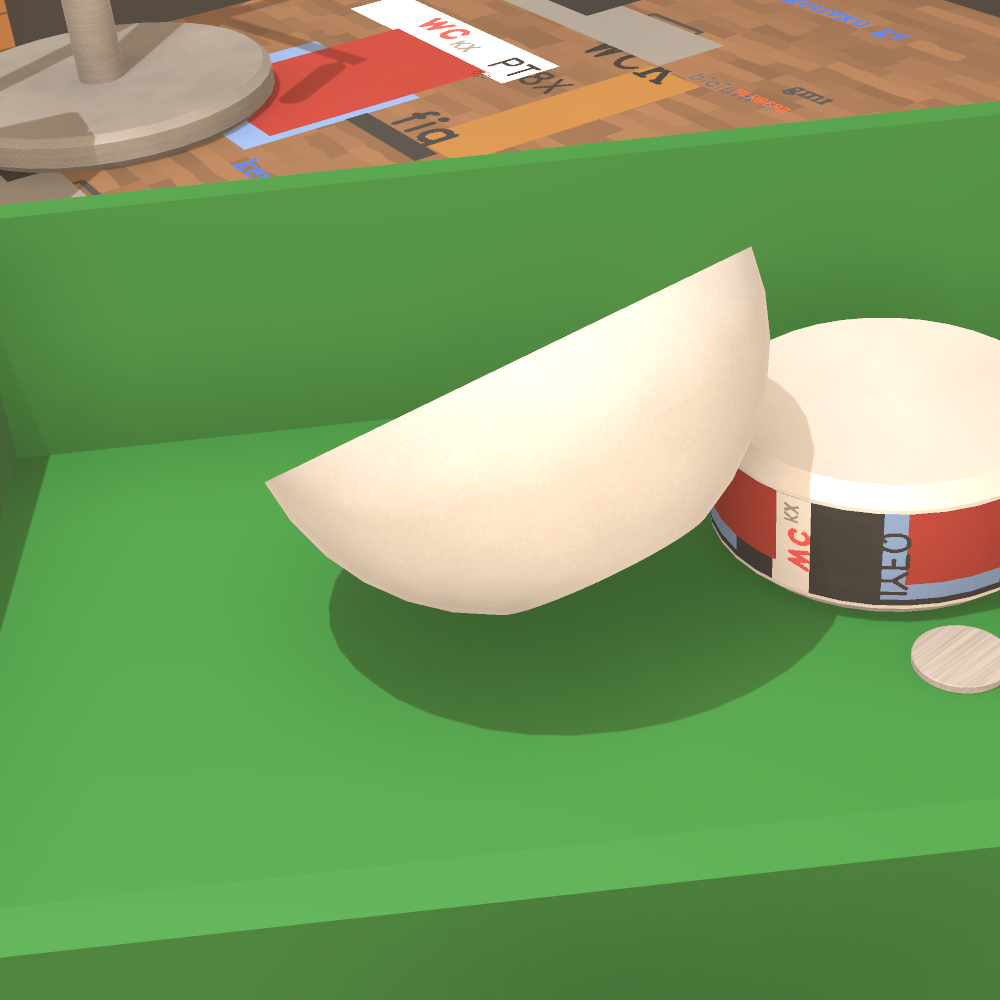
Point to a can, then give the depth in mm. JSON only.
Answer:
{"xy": [873, 467], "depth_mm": 374}

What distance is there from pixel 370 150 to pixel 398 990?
0.462m

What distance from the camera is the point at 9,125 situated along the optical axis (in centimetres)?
66.5

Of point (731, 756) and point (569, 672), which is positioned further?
point (569, 672)

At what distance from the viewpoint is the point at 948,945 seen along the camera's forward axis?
0.239m

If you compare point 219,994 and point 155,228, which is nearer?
point 219,994

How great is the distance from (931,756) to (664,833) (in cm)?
5.9

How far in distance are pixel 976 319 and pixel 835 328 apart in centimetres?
6.6

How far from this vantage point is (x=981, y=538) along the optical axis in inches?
14.66

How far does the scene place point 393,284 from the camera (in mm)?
453

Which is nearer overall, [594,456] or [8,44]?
[594,456]

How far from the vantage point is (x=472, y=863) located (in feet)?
0.768

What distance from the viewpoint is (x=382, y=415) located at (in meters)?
0.475

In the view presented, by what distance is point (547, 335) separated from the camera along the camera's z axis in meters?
0.465

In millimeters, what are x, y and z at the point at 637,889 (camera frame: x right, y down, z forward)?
(19, 53, 228)

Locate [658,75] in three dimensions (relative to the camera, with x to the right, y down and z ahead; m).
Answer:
(0.065, -0.174, 0.692)

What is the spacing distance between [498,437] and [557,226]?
0.144m

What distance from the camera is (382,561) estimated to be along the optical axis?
34.4 centimetres
